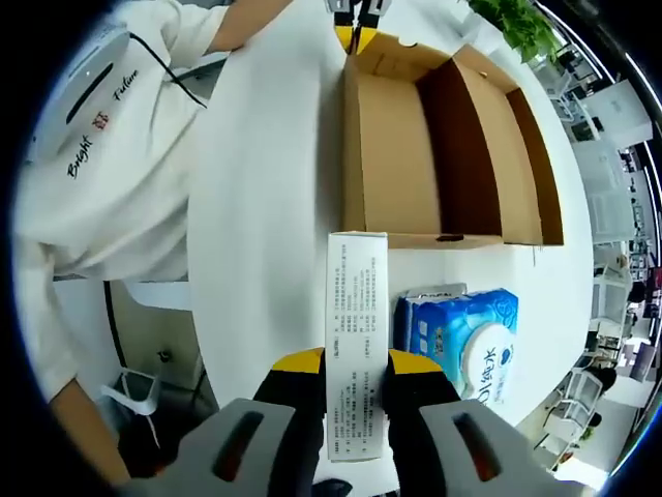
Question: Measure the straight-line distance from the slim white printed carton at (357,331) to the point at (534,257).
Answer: 435 mm.

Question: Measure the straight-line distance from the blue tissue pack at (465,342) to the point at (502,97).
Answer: 386 mm.

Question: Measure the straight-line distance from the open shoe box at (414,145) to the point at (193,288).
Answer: 334 mm.

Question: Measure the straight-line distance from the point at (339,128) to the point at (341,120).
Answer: 15 mm.

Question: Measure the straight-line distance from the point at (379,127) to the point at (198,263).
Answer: 282 mm.

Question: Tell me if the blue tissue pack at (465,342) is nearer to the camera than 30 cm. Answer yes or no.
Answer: Yes.

